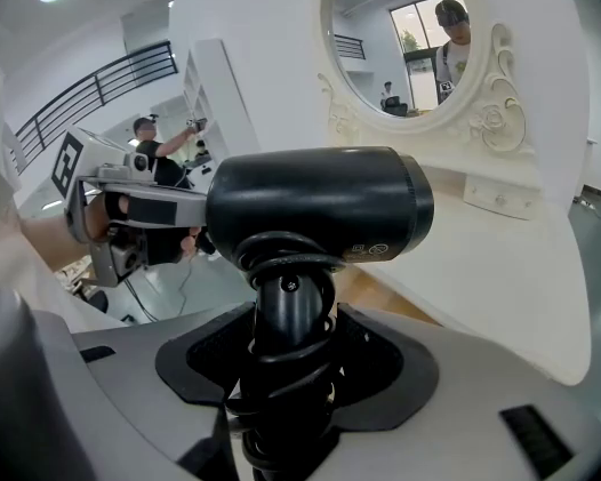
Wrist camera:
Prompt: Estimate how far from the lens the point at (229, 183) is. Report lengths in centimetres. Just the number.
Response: 8.8

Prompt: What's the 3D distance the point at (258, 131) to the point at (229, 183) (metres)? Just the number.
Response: 1.361

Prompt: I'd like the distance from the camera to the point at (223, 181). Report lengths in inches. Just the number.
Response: 3.5

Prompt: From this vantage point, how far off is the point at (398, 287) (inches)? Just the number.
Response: 9.8

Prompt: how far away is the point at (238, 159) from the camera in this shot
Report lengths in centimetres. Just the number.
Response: 9.3

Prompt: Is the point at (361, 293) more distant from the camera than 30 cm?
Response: yes

